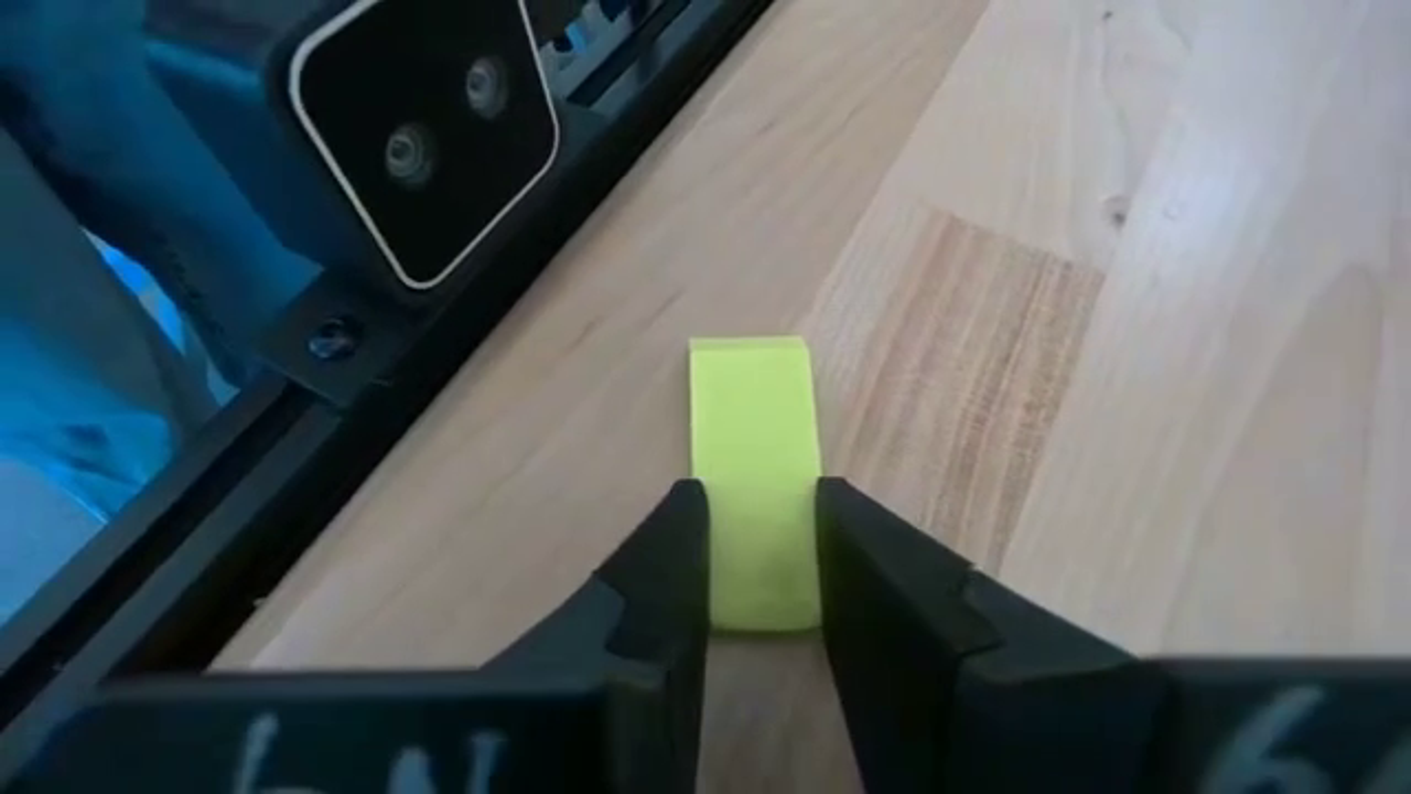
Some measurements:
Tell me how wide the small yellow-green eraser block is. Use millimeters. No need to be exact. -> 16
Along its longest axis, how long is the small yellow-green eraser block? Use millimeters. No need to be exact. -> 46
